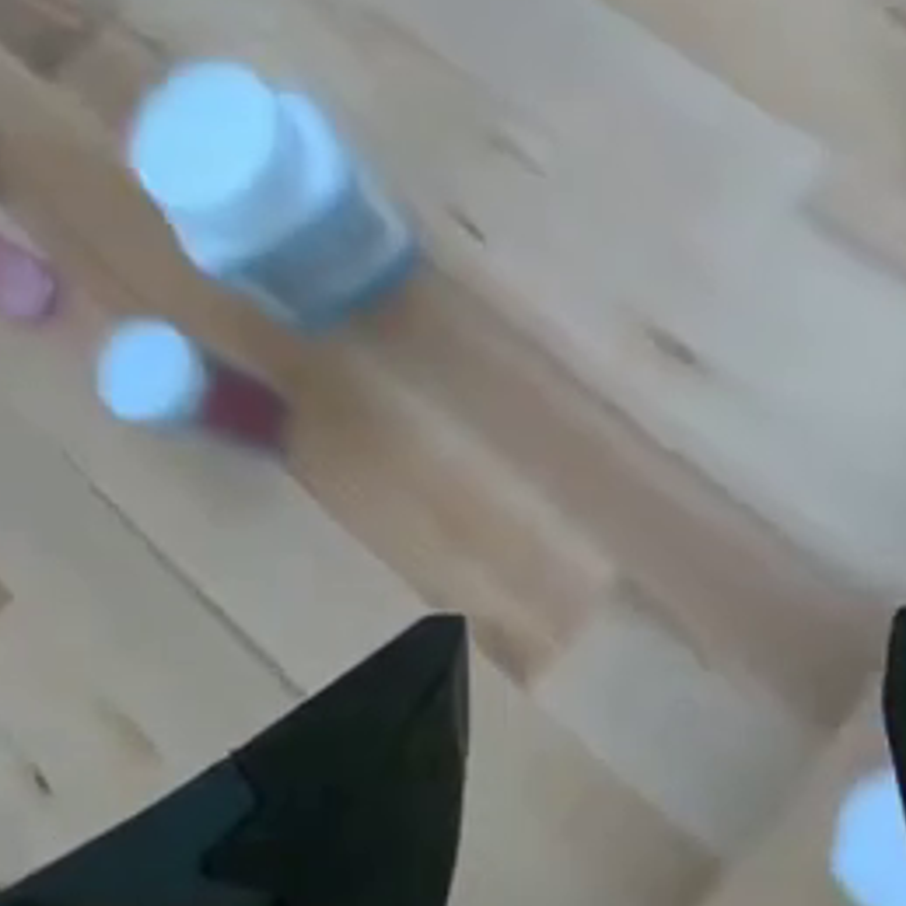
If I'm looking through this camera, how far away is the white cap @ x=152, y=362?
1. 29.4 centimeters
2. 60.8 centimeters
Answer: 1. 29.4 centimeters
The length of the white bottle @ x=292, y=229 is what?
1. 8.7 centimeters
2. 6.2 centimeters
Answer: 1. 8.7 centimeters
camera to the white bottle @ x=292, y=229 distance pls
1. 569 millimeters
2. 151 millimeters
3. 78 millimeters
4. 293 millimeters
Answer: 4. 293 millimeters
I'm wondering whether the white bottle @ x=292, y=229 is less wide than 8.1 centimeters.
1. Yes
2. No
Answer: 1. Yes
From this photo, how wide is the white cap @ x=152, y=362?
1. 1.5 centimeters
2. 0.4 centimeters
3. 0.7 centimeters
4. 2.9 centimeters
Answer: 4. 2.9 centimeters
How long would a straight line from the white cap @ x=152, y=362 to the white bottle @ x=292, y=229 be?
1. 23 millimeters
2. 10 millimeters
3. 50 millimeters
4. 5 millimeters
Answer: 3. 50 millimeters
